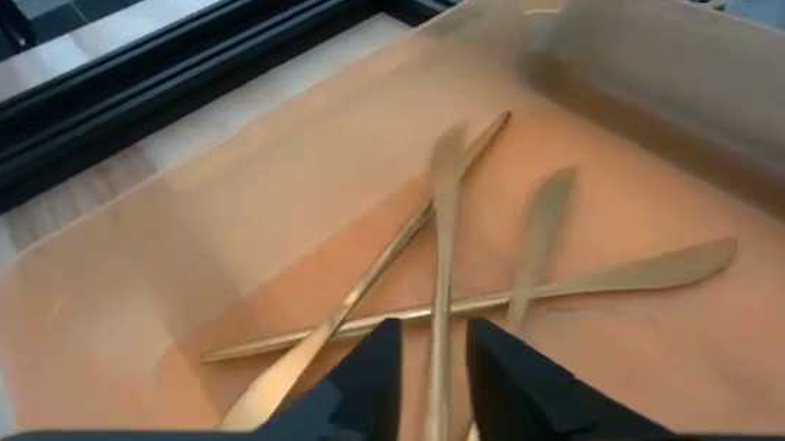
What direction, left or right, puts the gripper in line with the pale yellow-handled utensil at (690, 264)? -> right
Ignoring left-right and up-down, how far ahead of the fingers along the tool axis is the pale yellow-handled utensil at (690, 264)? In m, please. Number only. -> 0.084
